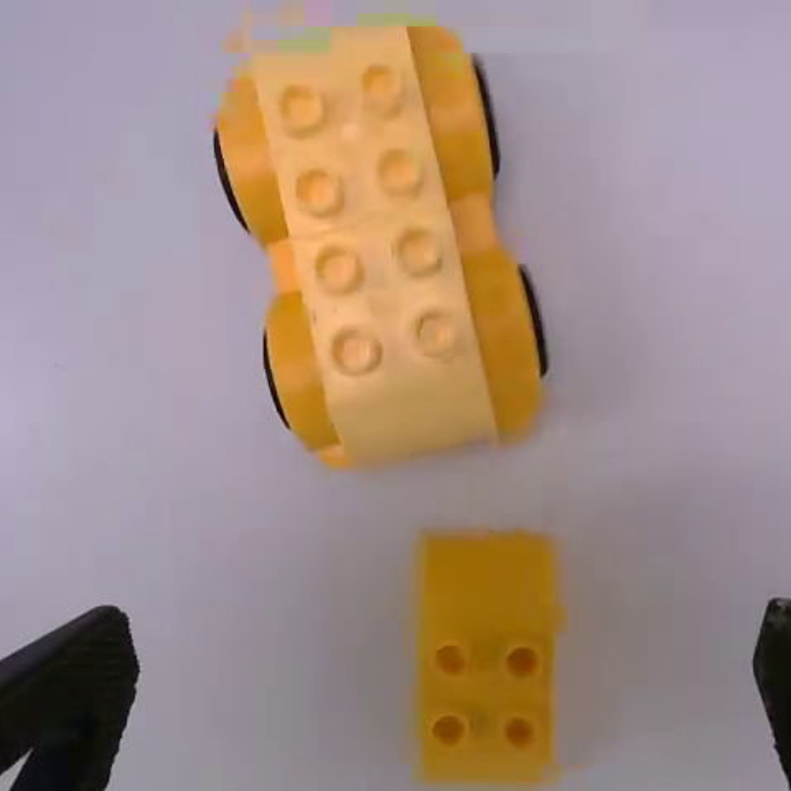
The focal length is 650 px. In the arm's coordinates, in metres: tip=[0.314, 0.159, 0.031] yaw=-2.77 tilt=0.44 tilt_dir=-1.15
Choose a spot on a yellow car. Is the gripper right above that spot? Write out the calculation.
Yellow car: pixel (358, 147)
Spot straight below the gripper: (450, 543)
Gap right in the picture ≈ -0.016 m
Gap up in the picture ≈ 0.085 m
Picture right, in the arm's axes = (cos(yaw), sin(yaw)) = (cos(-2.77), sin(-2.77)) = (-0.932, -0.363)
Picture up, in the arm's axes = (-sin(yaw), cos(yaw)) = (0.363, -0.932)
Move = gap right × picture right + gap up × picture up = -0.016 × (-0.932, -0.363) + 0.085 × (0.363, -0.932) = (0.046, -0.073) m
New position = tip + move = (0.314, 0.159) + (0.046, -0.073) = (0.360, 0.086) m
Distance to move = √(0.046² + (-0.073)²) = 0.086 m
Lined up (within 0.02 m)? 0.086 ≥ 0.02, so no
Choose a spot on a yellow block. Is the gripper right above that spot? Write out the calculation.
Yellow block: pixel (490, 605)
Spot straight below the gripper: (450, 543)
Gap right in the picture ≈ 0.009 m
Gap up in the picture ≈ -0.011 m
Picture right, in the arm's axes = (cos(yaw), sin(yaw)) = (cos(-2.77), sin(-2.77)) = (-0.932, -0.363)
Picture up, in the arm's axes = (-sin(yaw), cos(yaw)) = (0.363, -0.932)
Move = gap right × picture right + gap up × picture up = 0.009 × (-0.932, -0.363) + (-0.011) × (0.363, -0.932) = (-0.012, 0.007) m
New position = tip + move = (0.314, 0.159) + (-0.012, 0.007) = (0.302, 0.166) m
Distance to move = √((-0.012)² + 0.007²) = 0.014 m
Lined up (within 0.02 m)? 0.014 < 0.02, so yes
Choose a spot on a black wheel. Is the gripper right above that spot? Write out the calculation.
Black wheel: pixel (493, 132)
Spot straight below the gripper: (450, 543)
Gap right in the picture ≈ 0.011 m
Gap up in the picture ≈ 0.094 m
Picture right, in the arm's axes = (cos(yaw), sin(yaw)) = (cos(-2.77), sin(-2.77)) = (-0.932, -0.363)
Picture up, in the arm's axes = (-sin(yaw), cos(yaw)) = (0.363, -0.932)
Move = gap right × picture right + gap up × picture up = 0.011 × (-0.932, -0.363) + 0.094 × (0.363, -0.932) = (0.024, -0.092) m
New position = tip + move = (0.314, 0.159) + (0.024, -0.092) = (0.338, 0.067) m
Distance to move = √(0.024² + (-0.092)²) = 0.095 m
Lined up (within 0.02 m)? 0.095 ≥ 0.02, so no
